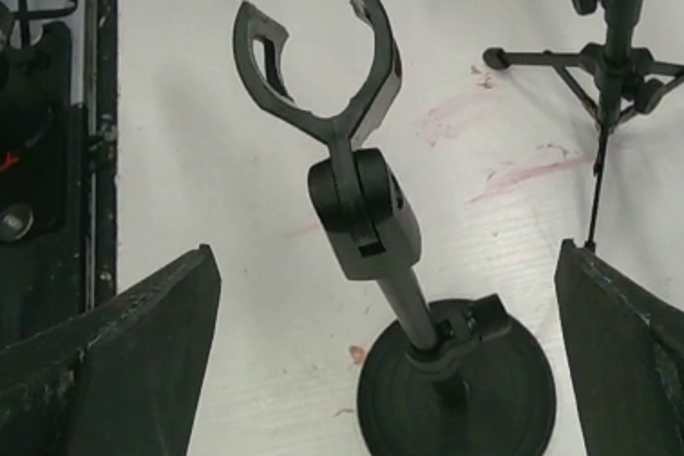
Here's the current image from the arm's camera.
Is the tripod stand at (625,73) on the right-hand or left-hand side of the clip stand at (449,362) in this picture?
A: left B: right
B
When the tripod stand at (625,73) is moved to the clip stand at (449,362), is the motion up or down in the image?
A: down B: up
A
